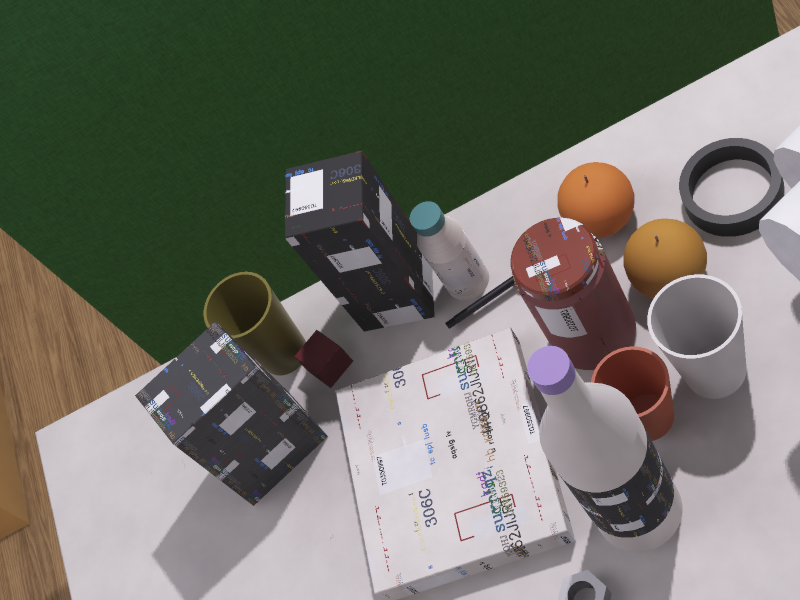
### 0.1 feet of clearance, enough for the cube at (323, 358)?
no

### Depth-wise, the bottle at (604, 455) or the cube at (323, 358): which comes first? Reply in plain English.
Of the two, the bottle at (604, 455) and the cube at (323, 358), the one nearest the camera is the bottle.

